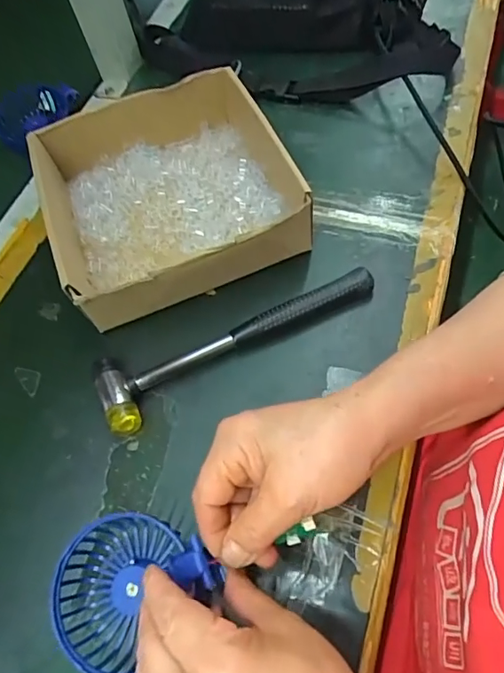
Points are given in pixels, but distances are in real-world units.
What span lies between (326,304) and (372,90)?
26.0cm

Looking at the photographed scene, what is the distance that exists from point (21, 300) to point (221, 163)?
226 mm

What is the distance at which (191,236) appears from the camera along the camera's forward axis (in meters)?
0.447

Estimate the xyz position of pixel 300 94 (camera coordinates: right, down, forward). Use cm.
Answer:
(5.2, -25.8, 52.8)

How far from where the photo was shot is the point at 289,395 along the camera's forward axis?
1.252 feet

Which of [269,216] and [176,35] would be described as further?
[176,35]

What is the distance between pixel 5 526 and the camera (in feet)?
1.144

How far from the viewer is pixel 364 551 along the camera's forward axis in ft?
1.060

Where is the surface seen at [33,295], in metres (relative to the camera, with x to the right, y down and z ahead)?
(-0.195, -0.037, 0.441)

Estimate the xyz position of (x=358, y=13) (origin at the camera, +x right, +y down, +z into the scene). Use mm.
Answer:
(113, -343, 527)

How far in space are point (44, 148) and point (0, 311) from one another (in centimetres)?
15.3

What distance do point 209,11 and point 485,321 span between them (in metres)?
0.451

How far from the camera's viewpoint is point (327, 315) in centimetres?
40.5

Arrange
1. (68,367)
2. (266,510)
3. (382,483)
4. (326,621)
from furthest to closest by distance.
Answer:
(68,367), (382,483), (326,621), (266,510)

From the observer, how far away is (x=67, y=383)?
0.403m

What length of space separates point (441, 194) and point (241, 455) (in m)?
0.328

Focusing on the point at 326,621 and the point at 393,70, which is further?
the point at 393,70

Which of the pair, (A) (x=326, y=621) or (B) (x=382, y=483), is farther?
(B) (x=382, y=483)

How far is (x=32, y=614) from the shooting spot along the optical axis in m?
0.321

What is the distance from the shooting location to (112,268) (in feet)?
1.444

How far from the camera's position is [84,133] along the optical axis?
46.4 cm

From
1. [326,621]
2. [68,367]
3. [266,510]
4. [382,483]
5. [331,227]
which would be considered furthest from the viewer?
[331,227]
